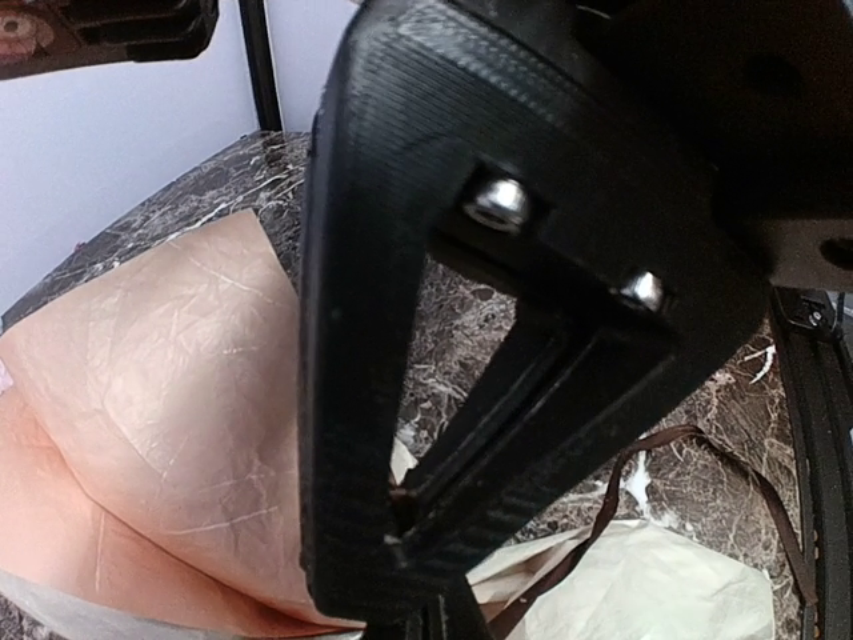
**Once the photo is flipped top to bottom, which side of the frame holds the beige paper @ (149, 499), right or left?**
left

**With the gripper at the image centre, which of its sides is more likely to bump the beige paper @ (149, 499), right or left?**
left

